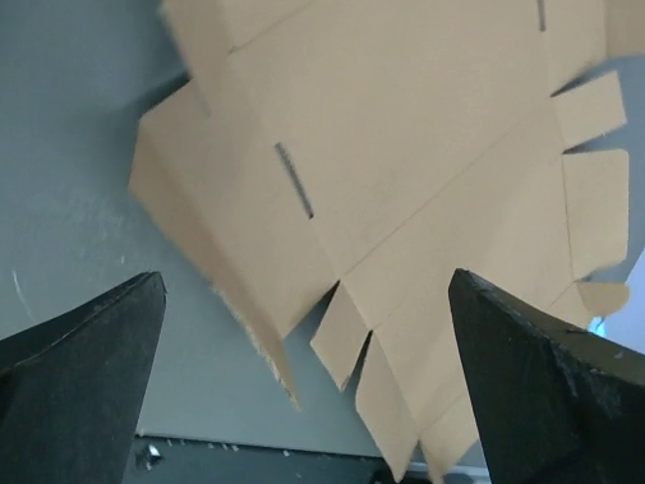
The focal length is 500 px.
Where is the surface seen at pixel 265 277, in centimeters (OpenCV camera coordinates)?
(-3.8, 2.3, 33.0)

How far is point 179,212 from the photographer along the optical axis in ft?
0.90

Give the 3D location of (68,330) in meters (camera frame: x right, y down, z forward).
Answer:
(-0.051, 0.018, 0.098)

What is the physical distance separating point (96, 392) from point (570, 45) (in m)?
0.49

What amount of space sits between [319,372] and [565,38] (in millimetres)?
359

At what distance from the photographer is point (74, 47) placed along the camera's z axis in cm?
21.7

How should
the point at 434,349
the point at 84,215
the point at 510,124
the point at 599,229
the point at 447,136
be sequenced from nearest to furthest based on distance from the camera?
the point at 84,215 < the point at 447,136 < the point at 510,124 < the point at 434,349 < the point at 599,229

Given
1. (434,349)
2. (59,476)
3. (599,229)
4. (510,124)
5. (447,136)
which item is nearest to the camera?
(59,476)

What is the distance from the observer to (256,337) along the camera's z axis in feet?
1.05

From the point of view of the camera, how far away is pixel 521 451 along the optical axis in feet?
0.34

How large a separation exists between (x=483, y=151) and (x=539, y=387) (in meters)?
0.36

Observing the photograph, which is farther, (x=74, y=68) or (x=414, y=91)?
(x=414, y=91)

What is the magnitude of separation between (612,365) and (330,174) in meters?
0.26

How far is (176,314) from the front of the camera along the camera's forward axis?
0.30m

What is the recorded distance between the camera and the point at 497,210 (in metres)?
0.47

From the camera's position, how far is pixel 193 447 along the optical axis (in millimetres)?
345

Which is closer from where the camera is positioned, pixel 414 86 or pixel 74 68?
pixel 74 68

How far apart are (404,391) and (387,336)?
7.8 centimetres

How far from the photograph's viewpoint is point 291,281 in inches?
13.59

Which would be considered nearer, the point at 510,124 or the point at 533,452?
the point at 533,452

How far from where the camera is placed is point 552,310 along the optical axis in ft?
2.01

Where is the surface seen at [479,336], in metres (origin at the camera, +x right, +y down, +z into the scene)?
(0.039, 0.024, 0.127)

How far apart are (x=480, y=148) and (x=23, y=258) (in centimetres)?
34.6
